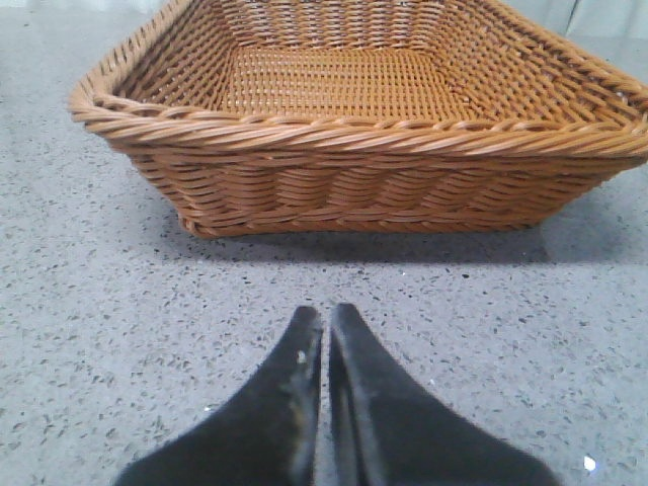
gripper-frame vertical shift to the brown basket at column 204, row 113:
up by 2 inches
remaining TCP advance to the brown basket at column 204, row 113:
3 inches
the brown basket at column 204, row 113 left/right of gripper:
left
